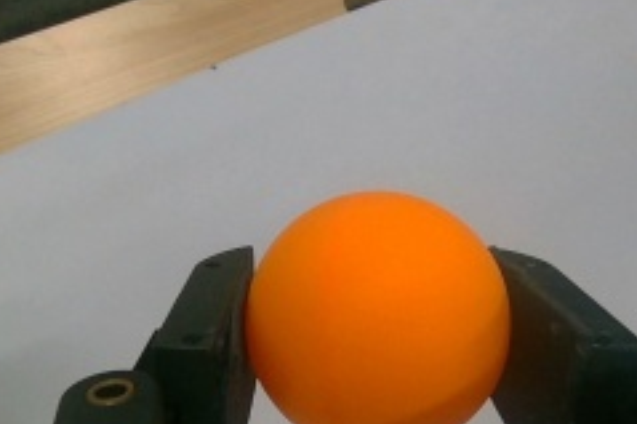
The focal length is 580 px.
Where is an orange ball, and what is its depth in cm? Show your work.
Pixel: (377, 302)
Edges: (246, 322), (507, 322)
Apparent size = 507 - 246 = 261 px
Actual size ≈ 4.0 cm
Depth = focal length · actual size / apparent size = 580 · 4.0 / 261 = 8.9 cm
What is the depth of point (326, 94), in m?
0.34
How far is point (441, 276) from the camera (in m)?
0.08
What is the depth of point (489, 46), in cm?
38.0
